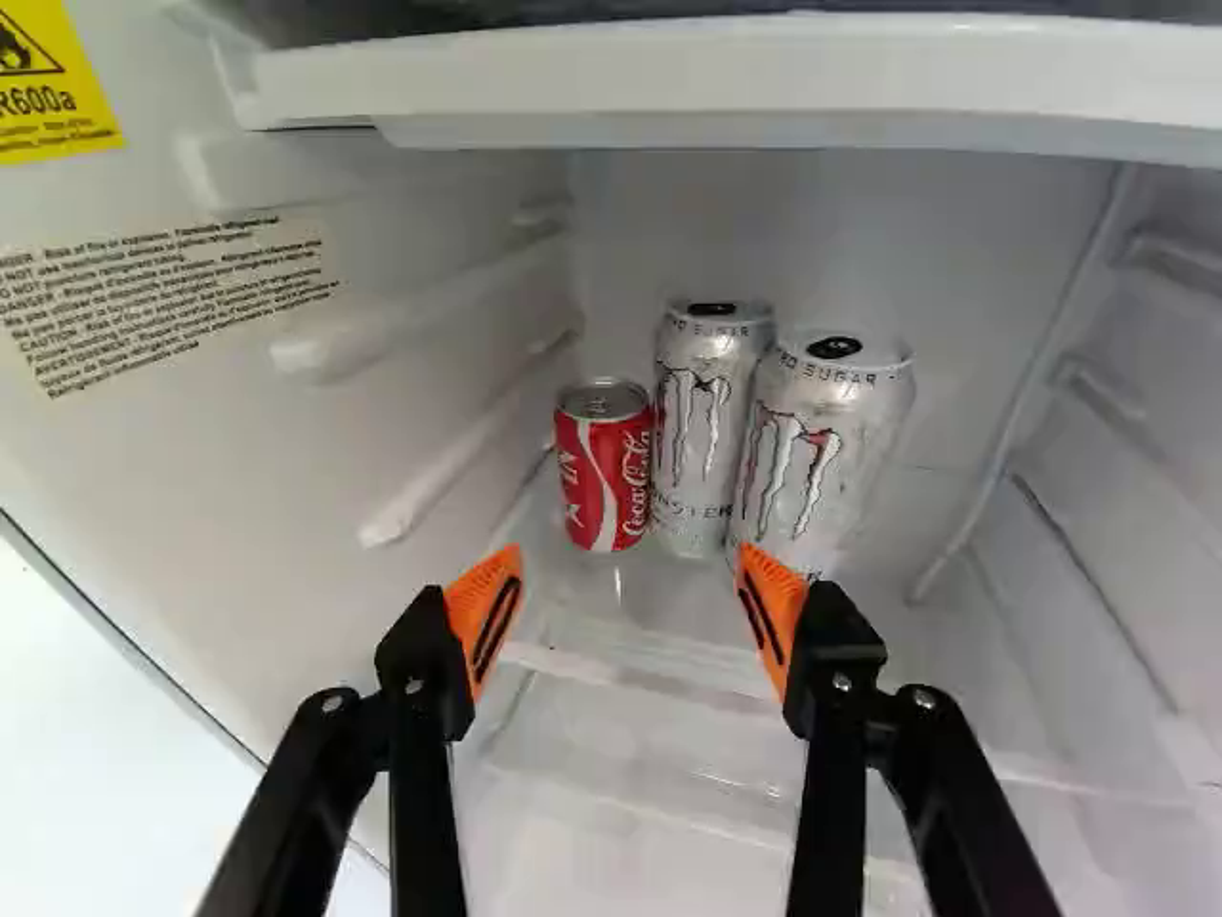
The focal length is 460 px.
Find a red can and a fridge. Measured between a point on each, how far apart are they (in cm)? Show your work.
Red can: pixel (604, 419), depth ≈ 24.6 cm
Fridge: pixel (302, 314), depth ≈ 15.9 cm
Difference across the image ≈ 10.6 cm
Depth difference = 24.6 − 15.9 = 8.7 cm
Distance = √(difference across the image² + depth difference²) = √(10.6² + 8.7²) = 13.7 cm
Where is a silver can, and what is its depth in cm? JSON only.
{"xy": [833, 392], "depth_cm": 18.1}
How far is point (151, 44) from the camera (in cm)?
10.4
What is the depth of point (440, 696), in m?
0.12
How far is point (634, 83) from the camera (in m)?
0.10
